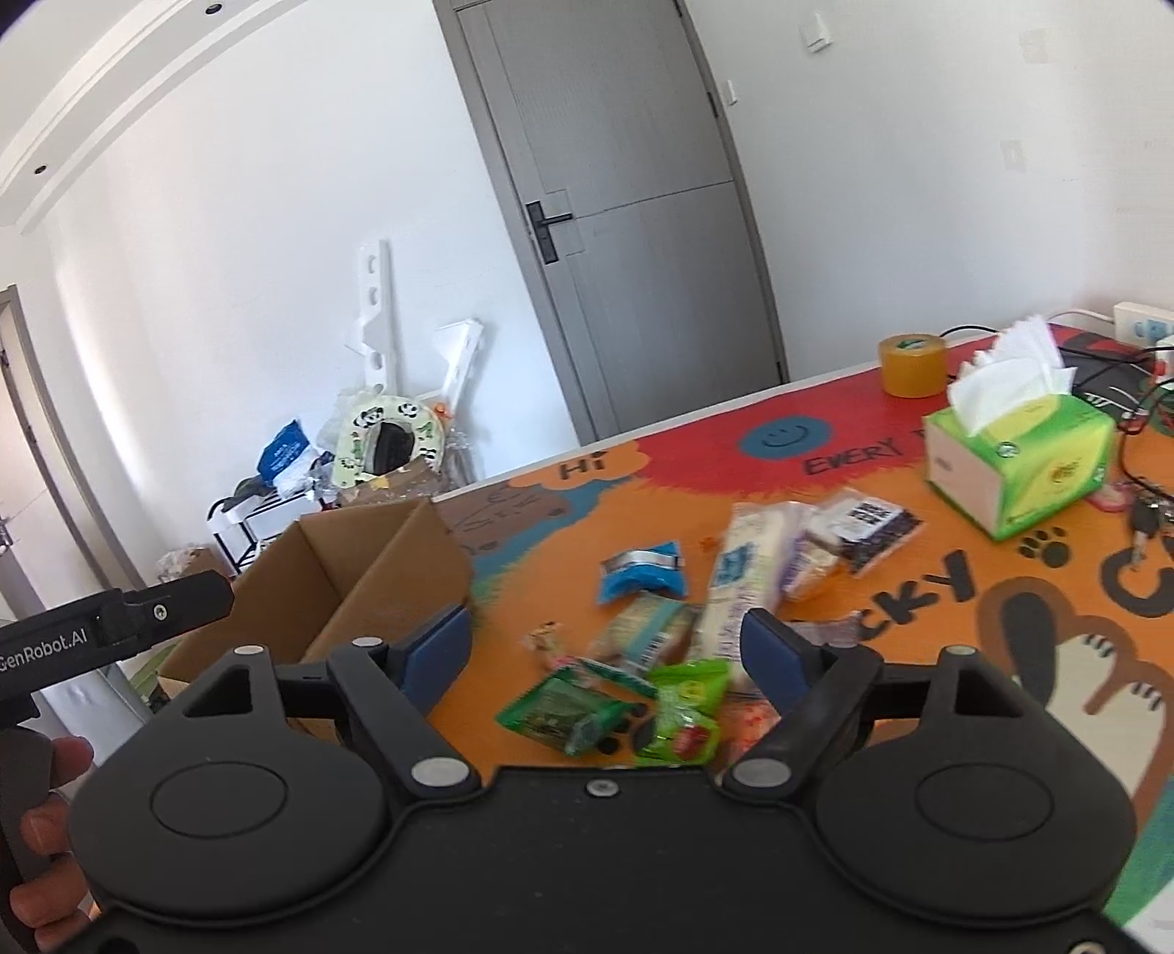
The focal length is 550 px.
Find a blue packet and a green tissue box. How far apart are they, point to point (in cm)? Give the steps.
Blue packet: at (646, 577), depth ≈ 36.0 cm
Green tissue box: at (1021, 456), depth ≈ 27.1 cm
Offset in the image plane ≈ 24.7 cm
Depth offset = 36.0 - 27.1 = 8.9 cm
Distance = sqrt(offset in the image plane^2 + depth offset^2) = sqrt(24.7^2 + 8.9^2) = 26.3 cm
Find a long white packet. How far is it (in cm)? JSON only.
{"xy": [742, 580], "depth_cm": 29.5}
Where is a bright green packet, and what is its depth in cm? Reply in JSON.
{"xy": [687, 709], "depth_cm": 24.7}
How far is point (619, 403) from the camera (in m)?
2.07
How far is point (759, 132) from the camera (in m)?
1.44
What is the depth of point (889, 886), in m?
0.04
